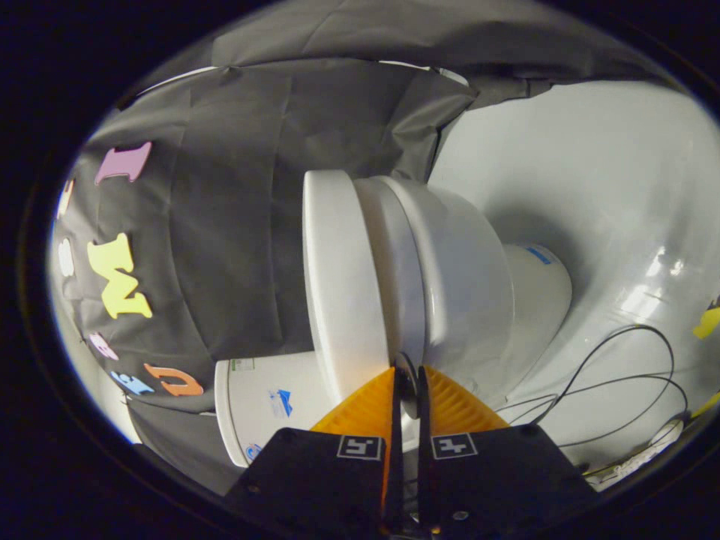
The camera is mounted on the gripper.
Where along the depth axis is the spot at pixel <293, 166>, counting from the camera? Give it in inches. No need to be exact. 31 in
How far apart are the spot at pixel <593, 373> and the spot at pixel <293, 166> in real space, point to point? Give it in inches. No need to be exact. 43 in
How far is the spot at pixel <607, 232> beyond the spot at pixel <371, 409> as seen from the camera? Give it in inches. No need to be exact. 7 in
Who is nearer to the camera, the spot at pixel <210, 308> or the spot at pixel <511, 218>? The spot at pixel <511, 218>
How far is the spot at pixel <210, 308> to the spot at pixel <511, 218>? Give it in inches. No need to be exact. 44 in
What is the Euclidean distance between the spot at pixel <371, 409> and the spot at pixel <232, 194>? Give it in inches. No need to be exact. 35 in
